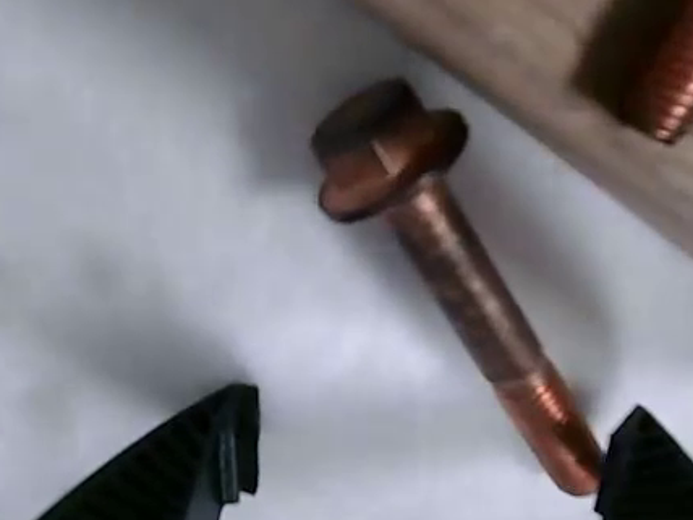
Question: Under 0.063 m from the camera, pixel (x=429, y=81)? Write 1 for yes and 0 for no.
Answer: 0

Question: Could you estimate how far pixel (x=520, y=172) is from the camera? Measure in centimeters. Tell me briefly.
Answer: Pixel (x=520, y=172) lies at roughly 11.4 cm from the camera.

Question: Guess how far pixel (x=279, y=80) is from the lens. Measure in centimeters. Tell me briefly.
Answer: In this image, the depth of pixel (x=279, y=80) is roughly 10.6 cm.

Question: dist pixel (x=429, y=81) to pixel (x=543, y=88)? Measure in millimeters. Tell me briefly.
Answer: In the real scene, pixel (x=429, y=81) and pixel (x=543, y=88) are separated by 16 mm, point to point.

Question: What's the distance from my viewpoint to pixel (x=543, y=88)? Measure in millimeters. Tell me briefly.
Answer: Measured from the camera, pixel (x=543, y=88) is 109 mm away.

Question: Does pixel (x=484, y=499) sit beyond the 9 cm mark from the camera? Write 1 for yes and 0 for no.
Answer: 1

